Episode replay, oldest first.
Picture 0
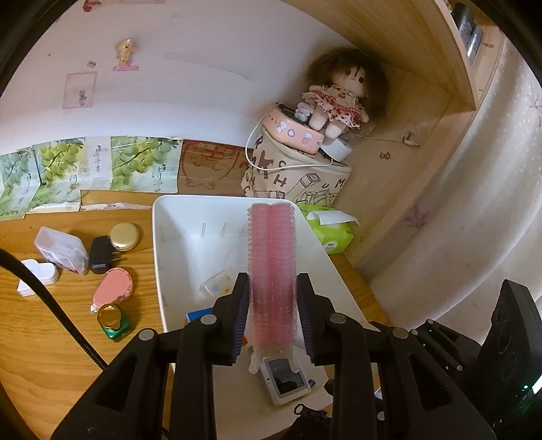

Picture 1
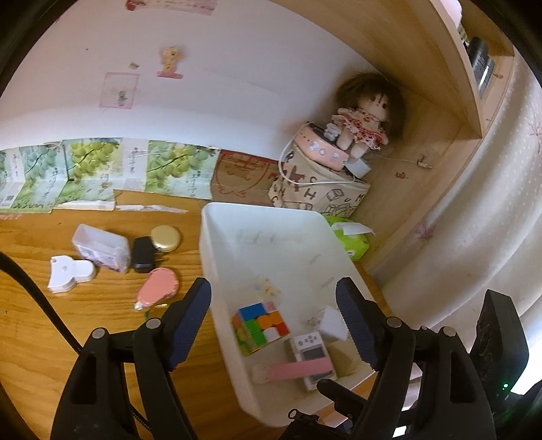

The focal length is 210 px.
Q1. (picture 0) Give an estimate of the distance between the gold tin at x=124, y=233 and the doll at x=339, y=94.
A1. 0.449 meters

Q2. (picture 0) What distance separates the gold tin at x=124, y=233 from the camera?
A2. 0.267 meters

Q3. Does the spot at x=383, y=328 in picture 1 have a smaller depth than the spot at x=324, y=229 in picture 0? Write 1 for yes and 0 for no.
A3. 1

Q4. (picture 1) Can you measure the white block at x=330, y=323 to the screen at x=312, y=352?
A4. 0.061 meters

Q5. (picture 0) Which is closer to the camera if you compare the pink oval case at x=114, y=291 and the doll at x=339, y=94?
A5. The pink oval case

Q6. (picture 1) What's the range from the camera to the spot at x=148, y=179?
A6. 0.395 meters

